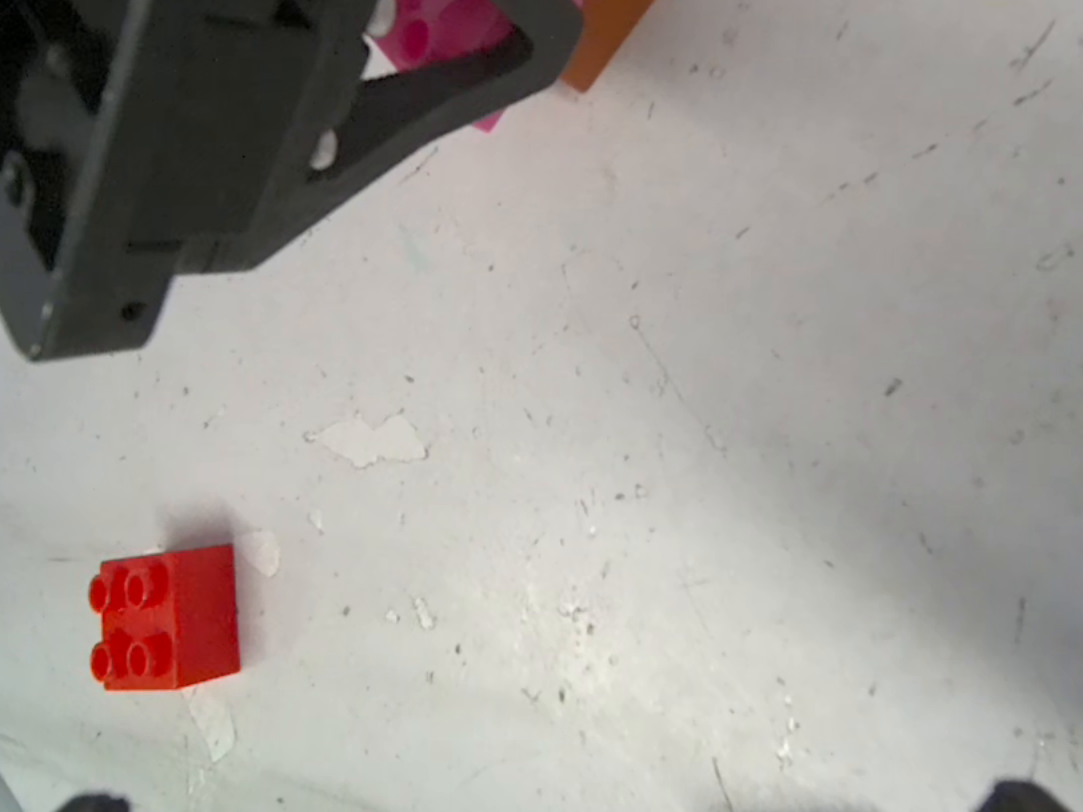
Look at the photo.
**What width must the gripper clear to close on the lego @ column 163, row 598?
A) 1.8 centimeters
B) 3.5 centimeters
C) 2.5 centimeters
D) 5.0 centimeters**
B

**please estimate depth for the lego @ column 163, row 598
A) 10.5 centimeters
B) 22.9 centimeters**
B

